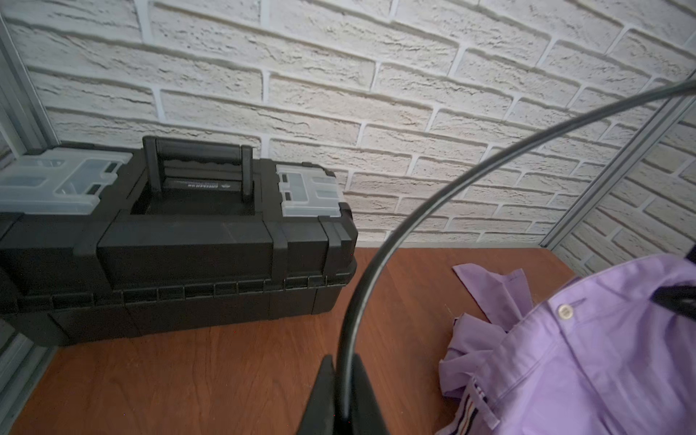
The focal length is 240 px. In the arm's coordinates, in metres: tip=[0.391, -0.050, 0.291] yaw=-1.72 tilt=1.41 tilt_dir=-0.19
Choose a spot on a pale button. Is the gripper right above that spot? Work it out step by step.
Pale button: at (564, 310)
Going straight down, the gripper lands: below the image
Gap right in the image ≈ 0.228 m
Gap up in the image ≈ 0.094 m
Image right, in the arm's axes = (cos(yaw), sin(yaw)) = (cos(-1.72), sin(-1.72)) = (-0.149, -0.989)
Image up, in the arm's axes = (-sin(yaw), cos(yaw)) = (0.989, -0.149)
Move = gap right × image right + gap up × image up = 0.228 × (-0.149, -0.989) + 0.094 × (0.989, -0.149) = (0.059, -0.239) m
Goal = tip + move = (0.391, -0.050) + (0.059, -0.239) = (0.450, -0.289) m
Length of the move = √(0.059² + (-0.239)²) = 0.246 m
Lined up (within 0.02 m)? 0.246 ≥ 0.02, so no
